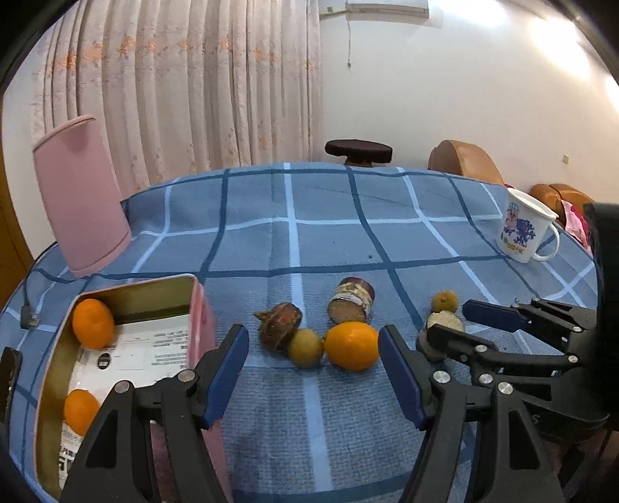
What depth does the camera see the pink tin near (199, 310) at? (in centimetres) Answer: The camera is 15.6 cm from the pink tin near (199, 310).
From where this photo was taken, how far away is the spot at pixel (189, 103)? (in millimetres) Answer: Somewhere near 879 mm.
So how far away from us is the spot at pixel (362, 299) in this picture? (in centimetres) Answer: 18.1 cm, roughly.
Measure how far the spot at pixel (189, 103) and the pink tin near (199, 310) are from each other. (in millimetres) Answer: I get 1251 mm.
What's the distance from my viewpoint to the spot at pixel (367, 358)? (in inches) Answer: The spot at pixel (367, 358) sits about 6.0 in away.
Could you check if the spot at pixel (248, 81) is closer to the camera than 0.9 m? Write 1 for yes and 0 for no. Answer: 0
